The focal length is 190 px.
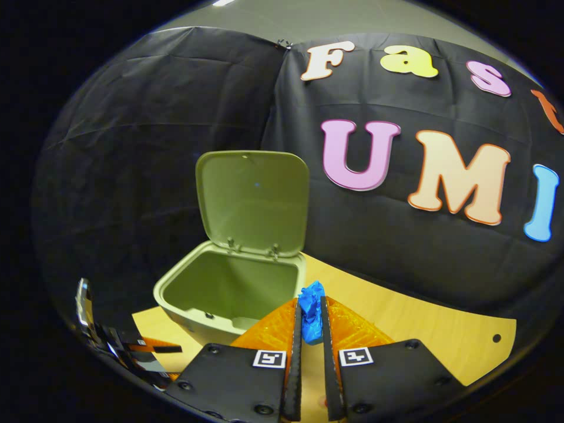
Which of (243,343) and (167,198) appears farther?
(167,198)

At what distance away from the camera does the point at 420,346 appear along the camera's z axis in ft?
0.156

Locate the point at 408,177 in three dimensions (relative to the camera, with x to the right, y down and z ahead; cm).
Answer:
(41.2, -14.3, 53.8)

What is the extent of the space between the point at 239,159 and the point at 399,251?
61.6 cm

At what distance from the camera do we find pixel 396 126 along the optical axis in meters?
0.533

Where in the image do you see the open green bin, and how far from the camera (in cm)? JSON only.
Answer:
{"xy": [228, 294], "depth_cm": 38.2}

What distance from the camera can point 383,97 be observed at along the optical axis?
0.537 m

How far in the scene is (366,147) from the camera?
24.69 inches

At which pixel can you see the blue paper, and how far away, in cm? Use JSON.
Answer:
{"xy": [311, 310], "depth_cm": 11.9}

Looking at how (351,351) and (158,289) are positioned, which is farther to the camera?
(158,289)

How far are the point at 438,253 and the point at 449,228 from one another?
0.107m

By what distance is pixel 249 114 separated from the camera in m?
0.879

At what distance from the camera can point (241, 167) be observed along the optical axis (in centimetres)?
27.1

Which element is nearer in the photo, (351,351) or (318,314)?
(351,351)

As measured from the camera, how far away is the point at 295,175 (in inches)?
10.38

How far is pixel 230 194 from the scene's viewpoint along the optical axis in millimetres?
294

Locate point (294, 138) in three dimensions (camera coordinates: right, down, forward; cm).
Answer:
(5.1, -39.1, 85.0)

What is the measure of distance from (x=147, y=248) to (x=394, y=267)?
1.054 m

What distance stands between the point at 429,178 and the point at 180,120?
1.044 m
